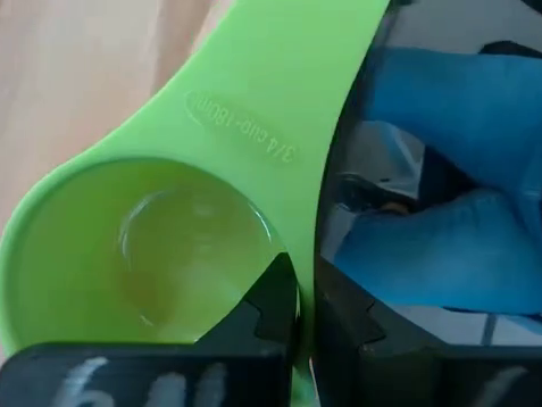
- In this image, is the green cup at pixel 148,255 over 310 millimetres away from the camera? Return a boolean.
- False
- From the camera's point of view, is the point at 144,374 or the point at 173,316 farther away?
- The point at 173,316
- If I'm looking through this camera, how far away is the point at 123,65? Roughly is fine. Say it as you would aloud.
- Two hundred twenty-one millimetres
